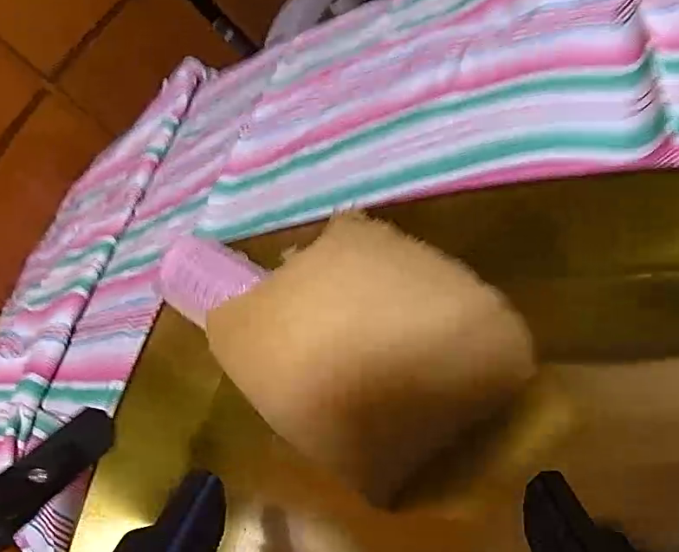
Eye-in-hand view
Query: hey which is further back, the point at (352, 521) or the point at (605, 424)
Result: the point at (352, 521)
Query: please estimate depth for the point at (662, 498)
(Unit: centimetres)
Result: around 12.3 cm
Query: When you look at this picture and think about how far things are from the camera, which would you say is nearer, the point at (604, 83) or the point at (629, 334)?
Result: the point at (629, 334)
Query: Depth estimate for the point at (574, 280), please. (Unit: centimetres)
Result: around 17.7 cm
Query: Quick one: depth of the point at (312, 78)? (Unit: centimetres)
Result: around 42.9 cm
